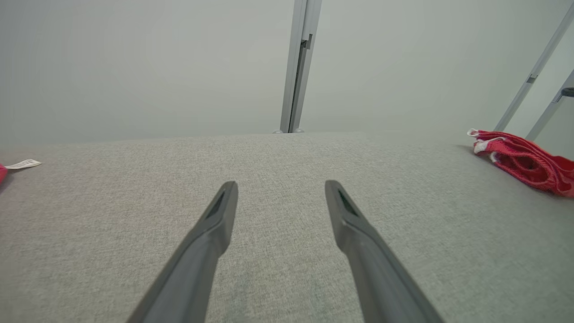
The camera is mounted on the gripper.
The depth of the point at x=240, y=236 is 17.3 cm.
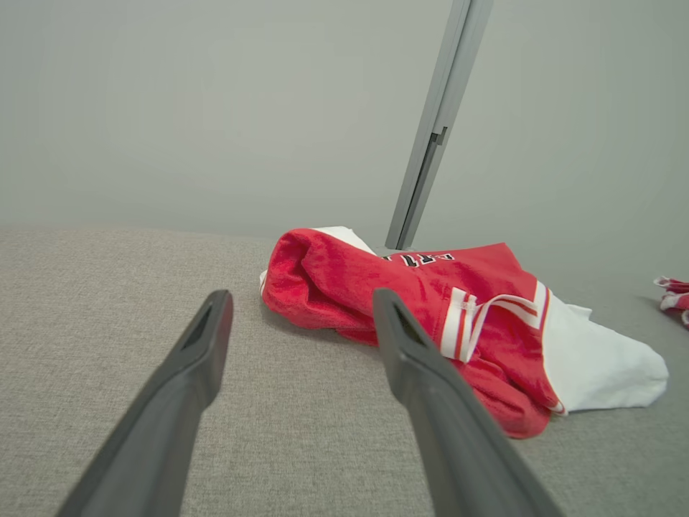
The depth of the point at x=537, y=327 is 26.3 cm.
